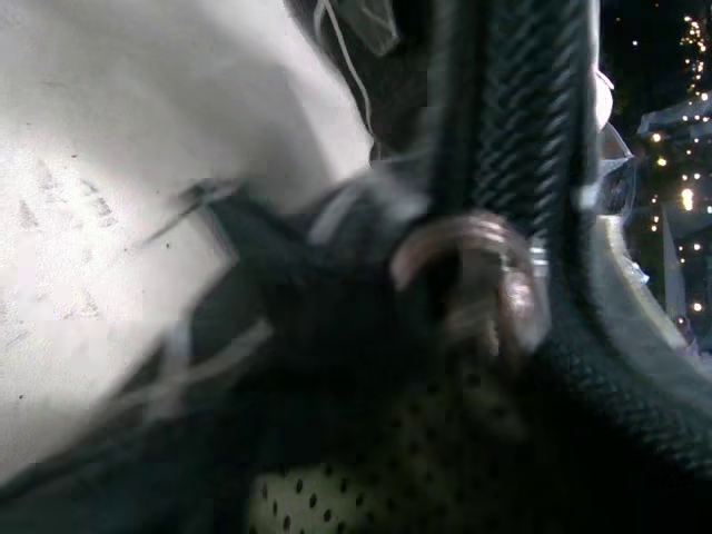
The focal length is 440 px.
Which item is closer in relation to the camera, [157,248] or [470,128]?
[470,128]

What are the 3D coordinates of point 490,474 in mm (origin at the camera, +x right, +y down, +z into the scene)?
(19, 28, 60)

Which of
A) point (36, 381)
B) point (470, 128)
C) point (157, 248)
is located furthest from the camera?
point (157, 248)

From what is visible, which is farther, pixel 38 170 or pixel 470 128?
pixel 38 170

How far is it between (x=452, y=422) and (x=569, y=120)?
0.139 feet

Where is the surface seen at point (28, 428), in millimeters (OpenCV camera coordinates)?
(-74, 36, 100)

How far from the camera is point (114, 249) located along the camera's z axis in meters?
0.119

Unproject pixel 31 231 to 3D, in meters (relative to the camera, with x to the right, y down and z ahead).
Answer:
(-0.077, -0.009, 0.106)

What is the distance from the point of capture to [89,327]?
11.2cm

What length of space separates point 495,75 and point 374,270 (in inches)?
1.25

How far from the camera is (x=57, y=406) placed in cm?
10.5

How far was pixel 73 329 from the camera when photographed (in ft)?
0.359

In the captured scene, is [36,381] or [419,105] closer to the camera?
[419,105]

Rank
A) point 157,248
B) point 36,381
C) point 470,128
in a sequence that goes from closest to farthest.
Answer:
1. point 470,128
2. point 36,381
3. point 157,248

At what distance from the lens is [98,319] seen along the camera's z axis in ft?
0.373

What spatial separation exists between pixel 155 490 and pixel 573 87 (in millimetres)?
77

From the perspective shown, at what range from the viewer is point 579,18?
0.047 metres

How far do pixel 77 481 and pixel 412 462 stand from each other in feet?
0.157

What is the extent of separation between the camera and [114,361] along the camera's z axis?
0.115 meters

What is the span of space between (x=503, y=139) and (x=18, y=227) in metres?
0.110

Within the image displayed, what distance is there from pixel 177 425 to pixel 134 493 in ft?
0.034

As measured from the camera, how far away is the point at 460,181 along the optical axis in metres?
0.058

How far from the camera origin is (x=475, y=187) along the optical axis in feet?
0.191
